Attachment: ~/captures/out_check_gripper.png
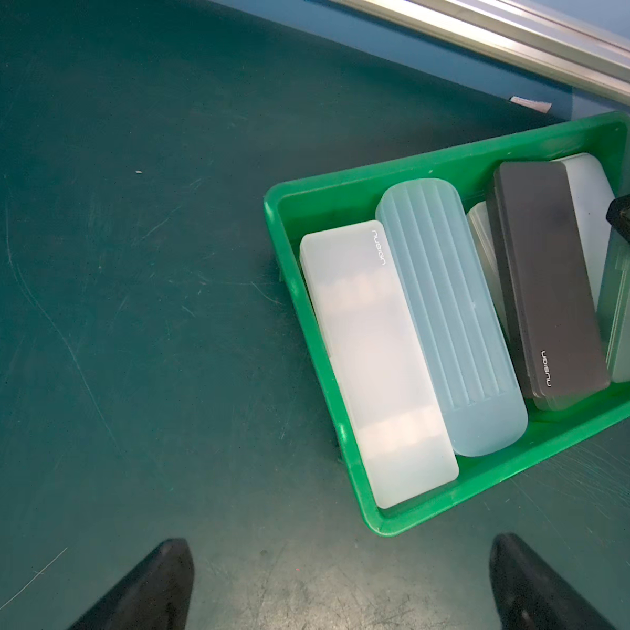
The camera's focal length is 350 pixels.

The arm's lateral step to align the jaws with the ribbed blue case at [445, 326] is 80 mm right.
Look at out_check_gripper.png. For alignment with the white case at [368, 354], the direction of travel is right.
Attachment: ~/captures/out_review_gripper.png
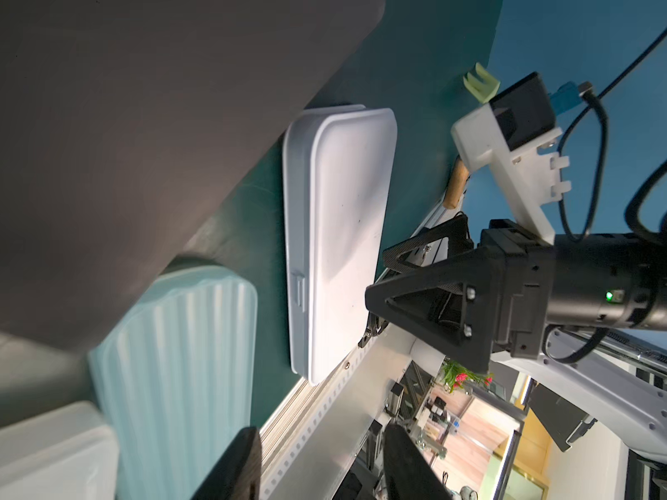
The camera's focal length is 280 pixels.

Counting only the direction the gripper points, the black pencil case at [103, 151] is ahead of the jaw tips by 17 mm.
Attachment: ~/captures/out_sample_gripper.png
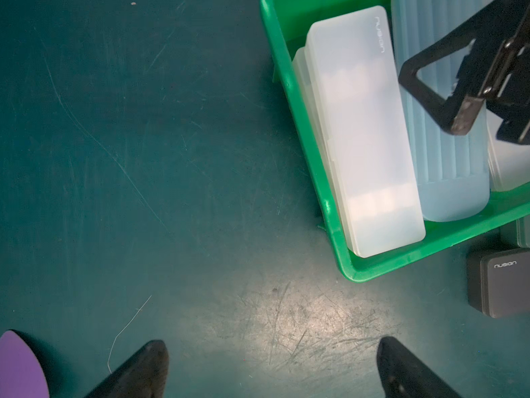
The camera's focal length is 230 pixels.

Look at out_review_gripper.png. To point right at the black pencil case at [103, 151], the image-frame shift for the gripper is up.
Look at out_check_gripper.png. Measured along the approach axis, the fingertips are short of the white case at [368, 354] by 158 mm.
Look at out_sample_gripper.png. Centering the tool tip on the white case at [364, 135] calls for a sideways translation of 80 mm right.
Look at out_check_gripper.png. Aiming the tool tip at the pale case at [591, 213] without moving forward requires 236 mm right and 26 mm up.
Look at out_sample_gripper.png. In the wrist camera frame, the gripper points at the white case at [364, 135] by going up.
